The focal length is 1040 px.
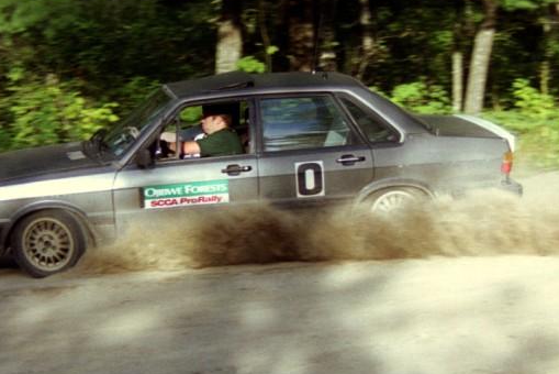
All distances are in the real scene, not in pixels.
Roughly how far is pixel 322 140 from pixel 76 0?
254 inches

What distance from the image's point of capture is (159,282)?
831 centimetres

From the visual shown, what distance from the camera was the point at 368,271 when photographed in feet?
27.5

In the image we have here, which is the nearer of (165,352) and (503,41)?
(165,352)

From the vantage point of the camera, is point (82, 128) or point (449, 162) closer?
point (449, 162)

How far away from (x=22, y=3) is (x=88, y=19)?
1168 millimetres

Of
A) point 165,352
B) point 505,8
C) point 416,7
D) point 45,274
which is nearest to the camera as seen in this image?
point 165,352

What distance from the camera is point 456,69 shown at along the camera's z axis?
58.3ft

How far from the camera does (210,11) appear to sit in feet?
58.2

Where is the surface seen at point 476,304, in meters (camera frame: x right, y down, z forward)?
(1.40, 0.83, 7.52)

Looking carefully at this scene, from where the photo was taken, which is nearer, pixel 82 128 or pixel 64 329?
pixel 64 329

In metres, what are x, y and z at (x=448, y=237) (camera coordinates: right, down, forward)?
(1.41, 0.42, 8.77)

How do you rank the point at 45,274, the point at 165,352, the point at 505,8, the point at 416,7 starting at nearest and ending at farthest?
the point at 165,352 < the point at 45,274 < the point at 505,8 < the point at 416,7

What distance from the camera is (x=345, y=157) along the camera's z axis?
8.76m

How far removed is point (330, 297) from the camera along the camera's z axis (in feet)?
25.5

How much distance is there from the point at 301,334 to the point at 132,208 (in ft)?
7.18

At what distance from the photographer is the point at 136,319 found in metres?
7.46

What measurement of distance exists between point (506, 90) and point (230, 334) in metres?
12.8

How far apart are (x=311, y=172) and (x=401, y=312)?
1.76 meters

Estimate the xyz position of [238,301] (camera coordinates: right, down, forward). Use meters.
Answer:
(-0.30, 0.85, 7.75)

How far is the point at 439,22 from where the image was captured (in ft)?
59.7

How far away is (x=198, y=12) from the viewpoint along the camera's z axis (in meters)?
17.5

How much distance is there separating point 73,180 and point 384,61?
1128 cm
